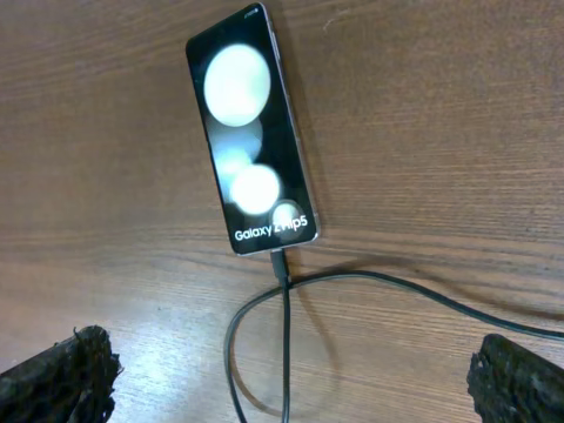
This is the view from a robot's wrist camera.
- fingers -> the phone located at (232, 52): lateral, vertical, depth? A rough figure will do. Reply in plain English.
- Your fingertips get to the phone located at (232, 52) if you move the hand 5 cm left, 6 cm up and 22 cm forward.
